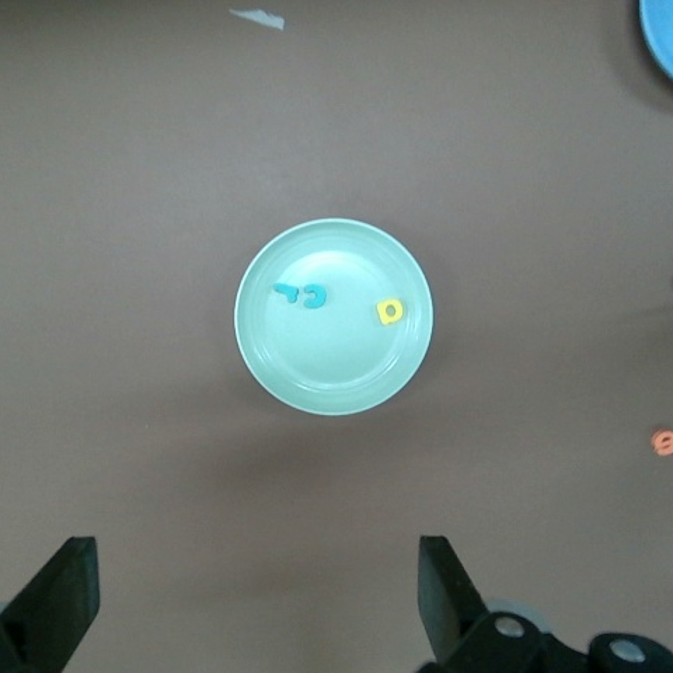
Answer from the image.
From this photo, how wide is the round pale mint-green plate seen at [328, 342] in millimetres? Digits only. 196
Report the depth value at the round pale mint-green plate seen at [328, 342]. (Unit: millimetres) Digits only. 564
